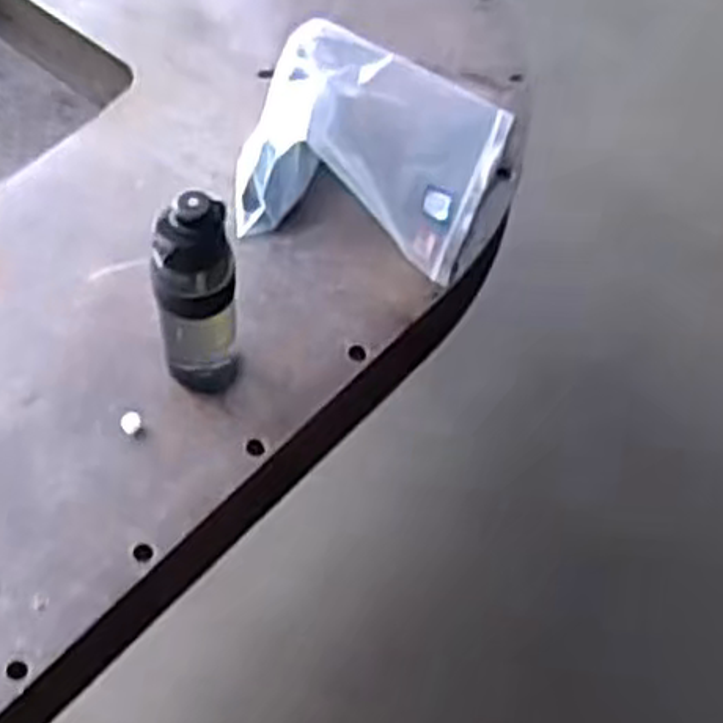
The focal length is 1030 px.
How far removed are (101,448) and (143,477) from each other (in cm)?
5.7

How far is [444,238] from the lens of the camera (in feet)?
3.840

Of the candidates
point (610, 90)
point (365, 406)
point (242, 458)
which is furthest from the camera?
point (610, 90)

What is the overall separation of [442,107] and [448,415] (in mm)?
761

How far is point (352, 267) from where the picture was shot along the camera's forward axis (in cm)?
115.4

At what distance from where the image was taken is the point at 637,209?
1.893 metres

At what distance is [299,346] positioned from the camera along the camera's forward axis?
109.1 cm

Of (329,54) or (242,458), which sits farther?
(329,54)

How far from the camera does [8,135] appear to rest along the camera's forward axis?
6.291 ft

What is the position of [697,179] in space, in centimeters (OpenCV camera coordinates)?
(55.9, -29.8, 187.9)

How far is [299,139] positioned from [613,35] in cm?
108.7

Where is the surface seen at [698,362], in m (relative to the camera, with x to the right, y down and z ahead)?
(0.587, 0.010, 1.920)

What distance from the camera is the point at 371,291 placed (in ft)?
3.724

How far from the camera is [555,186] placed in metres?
1.902

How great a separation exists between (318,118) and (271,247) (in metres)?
0.145

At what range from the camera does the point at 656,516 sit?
1.862 meters

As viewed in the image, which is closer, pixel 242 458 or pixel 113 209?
pixel 242 458

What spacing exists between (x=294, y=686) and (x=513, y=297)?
815mm

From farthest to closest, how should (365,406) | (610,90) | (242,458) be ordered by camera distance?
(610,90), (365,406), (242,458)

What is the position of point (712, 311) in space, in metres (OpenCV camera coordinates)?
(0.604, -0.077, 1.909)

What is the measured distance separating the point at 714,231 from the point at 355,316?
99.3cm

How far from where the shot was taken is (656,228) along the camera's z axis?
1.893 m

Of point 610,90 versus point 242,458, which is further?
point 610,90
